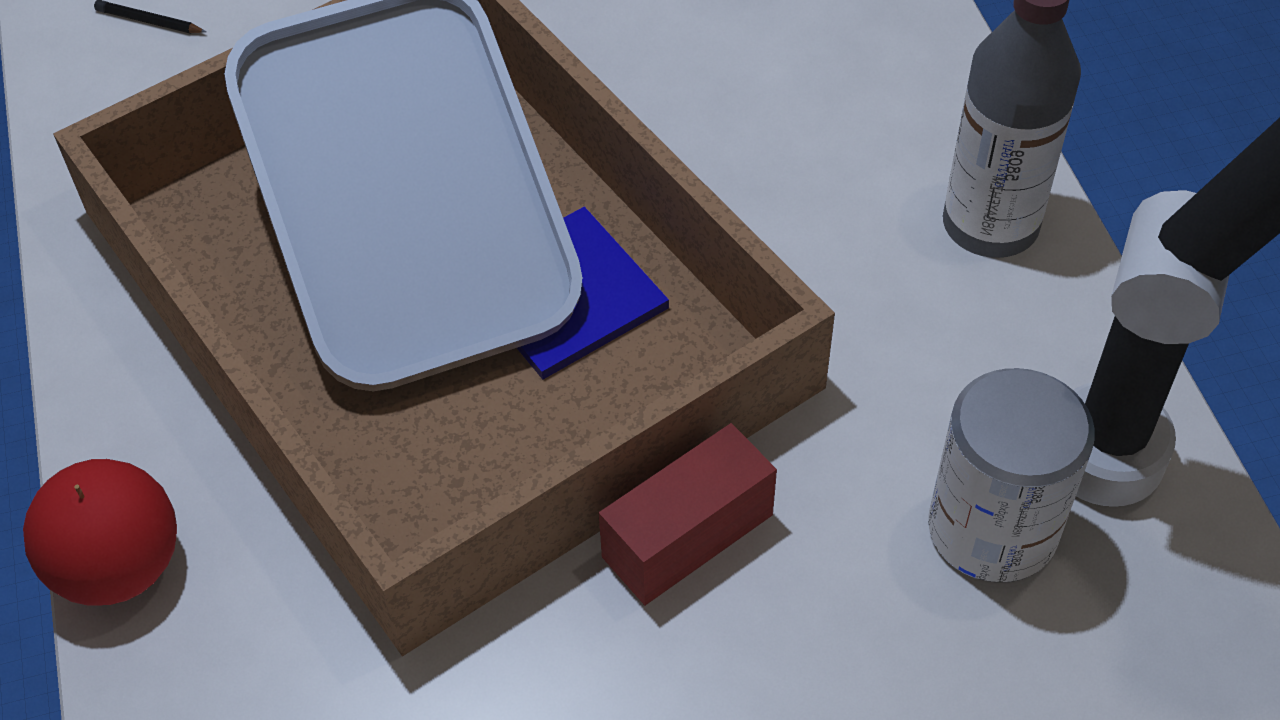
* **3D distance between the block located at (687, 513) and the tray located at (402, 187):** 0.286m.
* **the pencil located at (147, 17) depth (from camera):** 1.235m.
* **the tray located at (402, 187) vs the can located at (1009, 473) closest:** The can.
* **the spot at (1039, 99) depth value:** 0.988m.
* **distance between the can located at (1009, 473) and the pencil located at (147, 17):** 0.716m.
